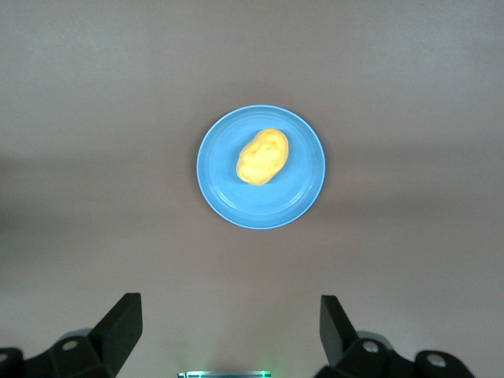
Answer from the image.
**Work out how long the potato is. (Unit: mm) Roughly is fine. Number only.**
91

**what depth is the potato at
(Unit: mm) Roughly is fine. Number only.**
441

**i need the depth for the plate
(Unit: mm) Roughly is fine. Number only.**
501

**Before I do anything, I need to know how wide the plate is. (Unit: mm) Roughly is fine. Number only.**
204

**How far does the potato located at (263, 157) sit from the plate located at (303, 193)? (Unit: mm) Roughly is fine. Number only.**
105

